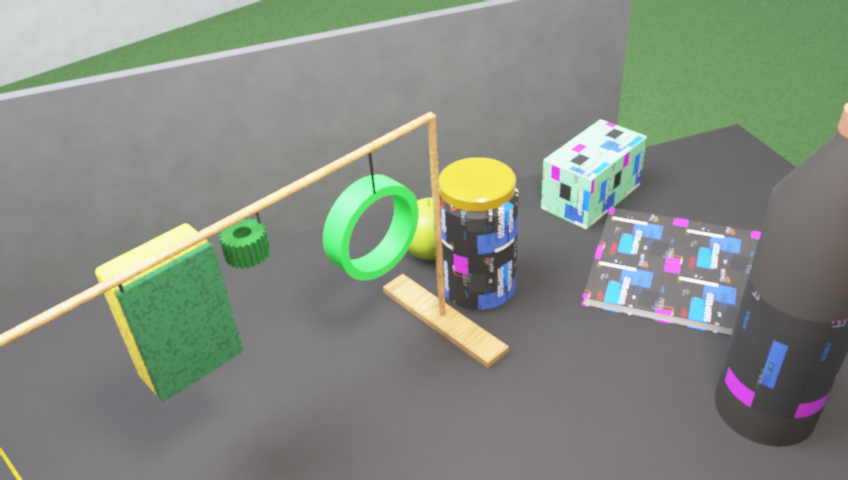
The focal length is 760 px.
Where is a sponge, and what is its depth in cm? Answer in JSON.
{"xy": [174, 313], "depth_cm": 55.6}
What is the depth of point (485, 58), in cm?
126.5
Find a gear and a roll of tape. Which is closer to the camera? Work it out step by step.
Gear: at (245, 244), depth ≈ 55.6 cm
Roll of tape: at (350, 214), depth ≈ 64.4 cm
Compare the depths: 55.6 < 64.4
Answer: gear
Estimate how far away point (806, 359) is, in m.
0.602
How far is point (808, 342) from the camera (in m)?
0.590
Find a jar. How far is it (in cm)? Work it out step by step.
Pixel: (479, 232)
Endpoints: (479, 158), (479, 309)
Size in the image = 309 - 158 = 151 px
Physical size ≈ 16.1 cm
Depth = focal length · physical size / size in the image = 760 · 16.1 / 151 = 81.0 cm
